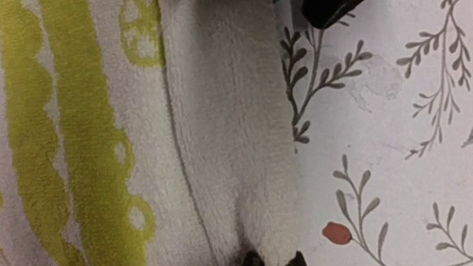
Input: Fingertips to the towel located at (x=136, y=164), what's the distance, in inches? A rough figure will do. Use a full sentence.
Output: Measured from the fingertips, the towel located at (x=136, y=164) is 2 inches away.
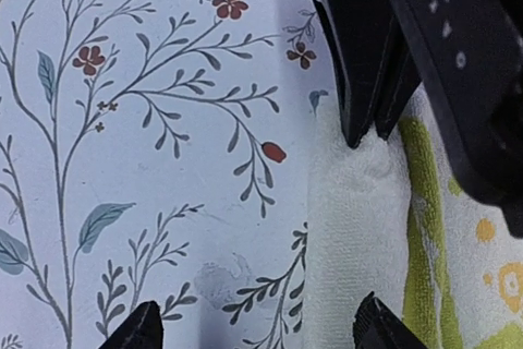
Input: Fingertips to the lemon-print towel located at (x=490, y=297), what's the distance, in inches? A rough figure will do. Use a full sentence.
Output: Measured from the fingertips, the lemon-print towel located at (x=490, y=297) is 5 inches away.
